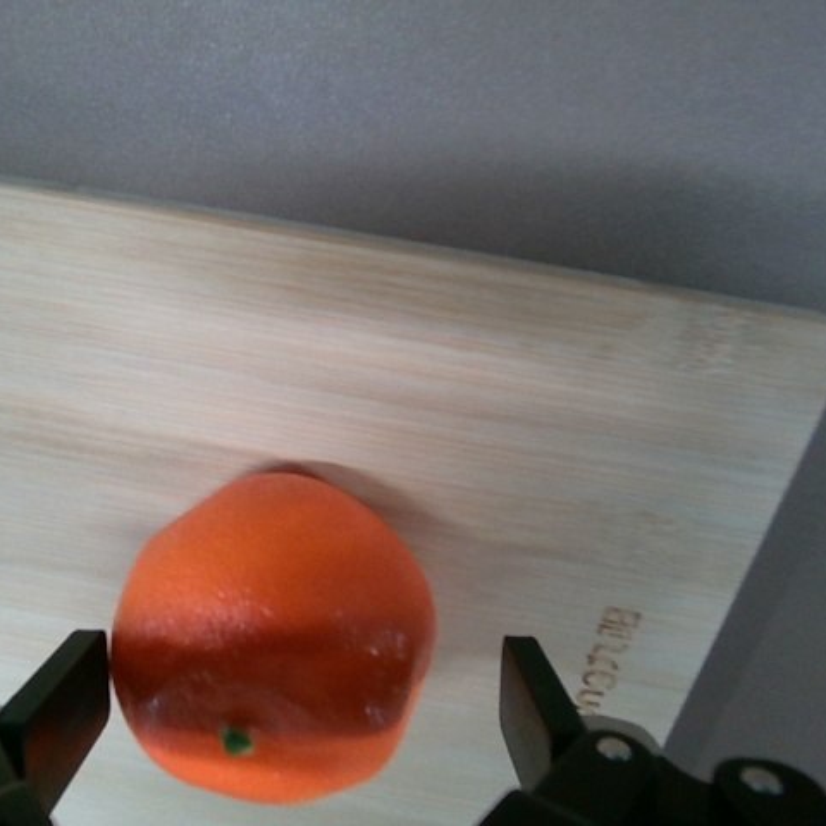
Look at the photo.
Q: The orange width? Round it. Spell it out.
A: seven centimetres
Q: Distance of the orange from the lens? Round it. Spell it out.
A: thirteen centimetres
